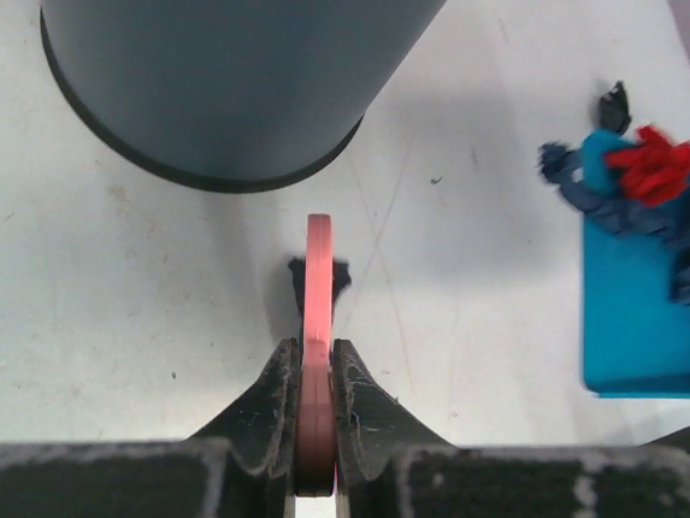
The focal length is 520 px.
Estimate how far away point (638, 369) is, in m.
0.25
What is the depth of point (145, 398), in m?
0.31
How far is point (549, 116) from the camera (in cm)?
47.4
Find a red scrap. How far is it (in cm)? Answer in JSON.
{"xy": [652, 163], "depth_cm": 23.9}
